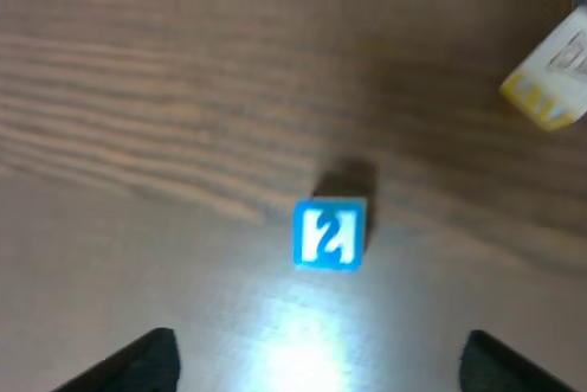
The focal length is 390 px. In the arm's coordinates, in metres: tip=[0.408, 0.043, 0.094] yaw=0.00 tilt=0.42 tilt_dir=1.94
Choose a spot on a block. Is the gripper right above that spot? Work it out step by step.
Block: at (328, 218)
Going straight down, the gripper lands at: (347, 268)
Gap right in the picture ≈ -0.005 m
Gap up in the picture ≈ 0.028 m
Picture right, in the arm's axes = (cos(yaw), sin(yaw)) = (cos(0.00), sin(0.00)) = (1.000, 0.000)
Picture up, in the arm's axes = (-sin(yaw), cos(yaw)) = (0.000, 1.000)
Move = gap right · picture right + gap up · picture up = -0.005 · (1.000, 0.000) + 0.028 · (0.000, 1.000) = (-0.005, 0.028) m
Goal = tip + move = (0.408, 0.043) + (-0.005, 0.028) = (0.403, 0.071) m
Length of the move = √((-0.005)² + 0.028²) = 0.028 m
Lined up (within 0.02 m)? 0.028 ≥ 0.02, so no
